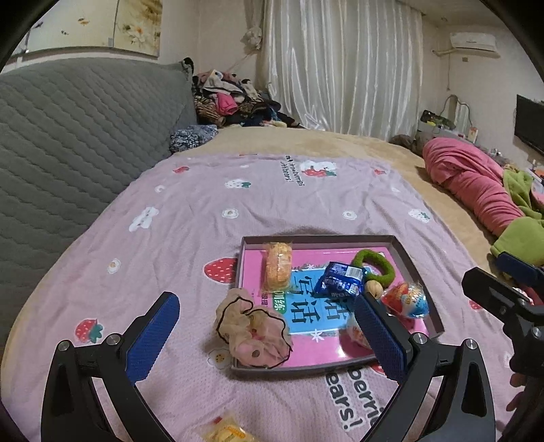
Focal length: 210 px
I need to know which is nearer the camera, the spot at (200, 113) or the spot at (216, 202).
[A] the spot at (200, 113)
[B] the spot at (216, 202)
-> [B]
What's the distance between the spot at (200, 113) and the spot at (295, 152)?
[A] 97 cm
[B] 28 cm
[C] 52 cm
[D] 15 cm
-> [A]
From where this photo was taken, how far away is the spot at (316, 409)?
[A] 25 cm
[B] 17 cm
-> [B]
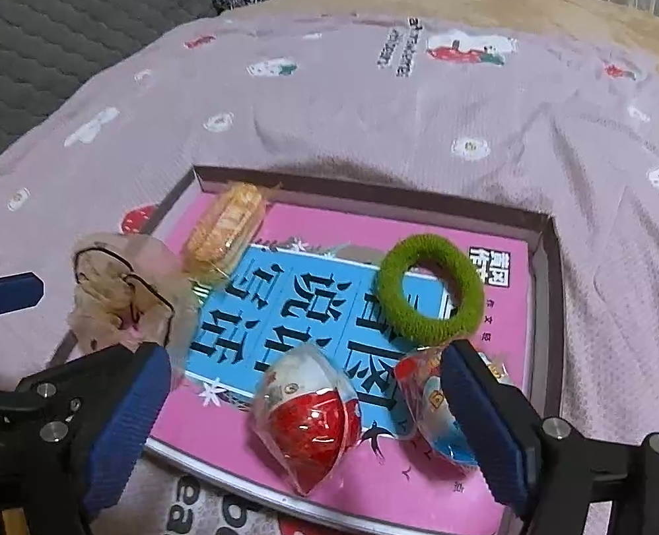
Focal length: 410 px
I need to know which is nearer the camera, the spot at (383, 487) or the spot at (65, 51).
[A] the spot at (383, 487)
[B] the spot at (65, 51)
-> [A]
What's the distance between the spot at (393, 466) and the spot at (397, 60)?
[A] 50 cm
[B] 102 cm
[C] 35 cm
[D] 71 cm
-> [A]
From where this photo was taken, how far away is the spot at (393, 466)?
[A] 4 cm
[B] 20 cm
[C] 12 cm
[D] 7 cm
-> [B]
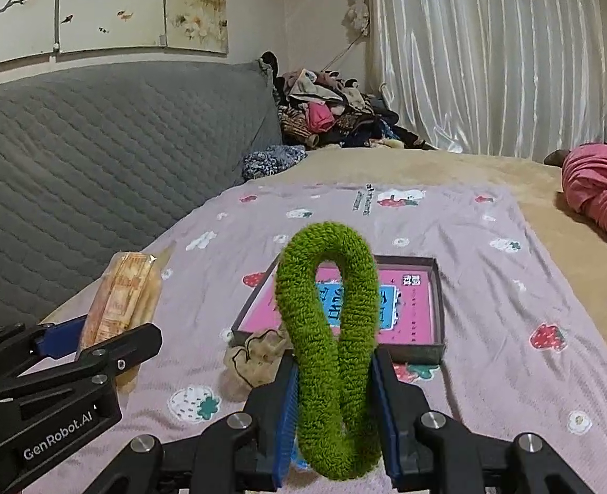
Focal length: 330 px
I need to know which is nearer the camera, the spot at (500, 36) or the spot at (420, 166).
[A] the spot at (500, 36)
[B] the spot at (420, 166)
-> [B]
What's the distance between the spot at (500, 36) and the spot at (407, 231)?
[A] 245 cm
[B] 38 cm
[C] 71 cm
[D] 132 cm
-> [A]
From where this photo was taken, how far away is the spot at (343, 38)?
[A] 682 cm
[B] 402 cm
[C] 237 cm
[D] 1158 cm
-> [C]
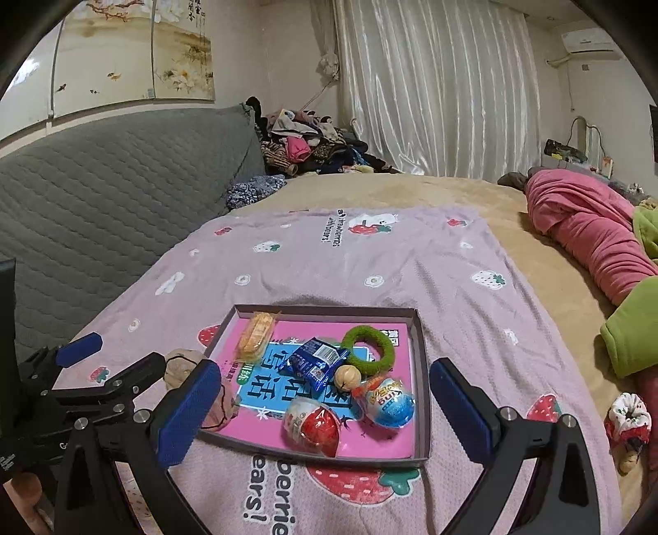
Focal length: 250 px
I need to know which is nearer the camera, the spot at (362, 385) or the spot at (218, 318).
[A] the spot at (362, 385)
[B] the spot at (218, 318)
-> [A]
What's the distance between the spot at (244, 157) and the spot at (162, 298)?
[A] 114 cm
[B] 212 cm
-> [A]
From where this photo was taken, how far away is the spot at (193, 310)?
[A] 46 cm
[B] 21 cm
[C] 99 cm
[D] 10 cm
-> [A]
